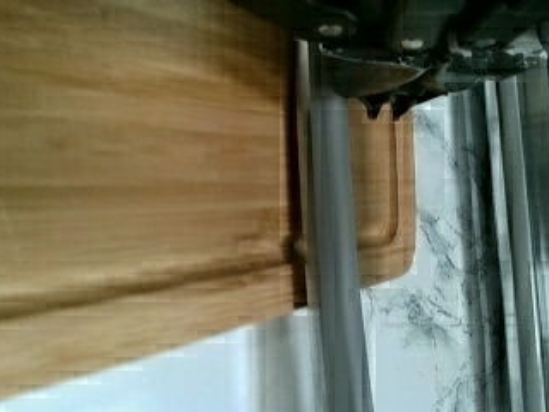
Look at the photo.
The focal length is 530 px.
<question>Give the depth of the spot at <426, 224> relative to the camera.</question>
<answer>10.9 inches</answer>
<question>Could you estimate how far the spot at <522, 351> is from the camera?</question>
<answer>11.5 inches</answer>
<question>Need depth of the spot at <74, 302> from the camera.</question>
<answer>4.5 inches</answer>
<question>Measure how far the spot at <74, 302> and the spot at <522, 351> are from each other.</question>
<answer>10.3 inches</answer>
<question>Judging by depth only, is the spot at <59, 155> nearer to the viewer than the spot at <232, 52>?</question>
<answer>yep</answer>
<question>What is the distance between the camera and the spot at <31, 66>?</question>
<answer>4.4 inches</answer>
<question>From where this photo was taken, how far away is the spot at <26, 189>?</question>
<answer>4.3 inches</answer>
